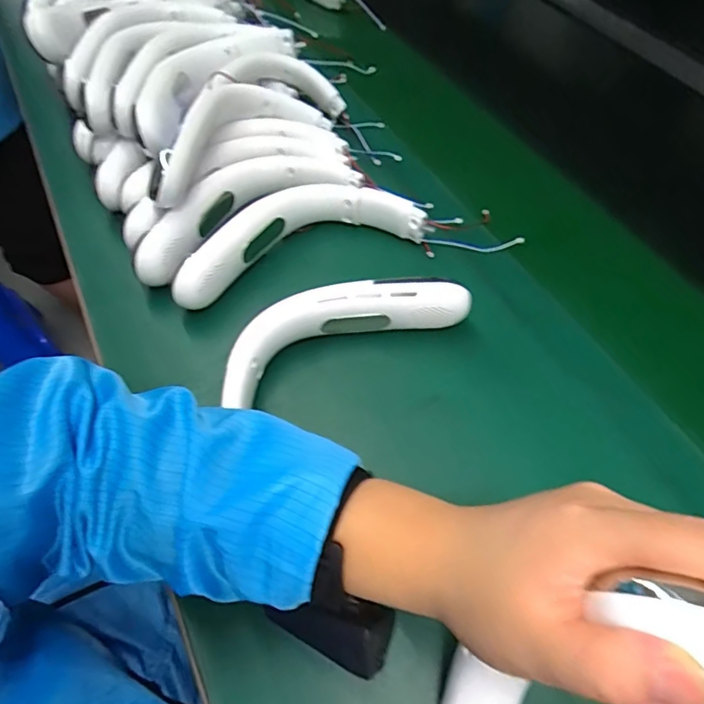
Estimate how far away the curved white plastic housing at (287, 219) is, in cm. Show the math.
Endpoints: (172, 291), (427, 215)
Real size ≈ 25.5 cm
Apparent size = √((427 - 172)² + (291 - 215)²) = 266 px
Focal length ≈ 500 px
Distance from the camera = focal length × real size / apparent size = 500 × 25.5 / 266 = 47.9 cm
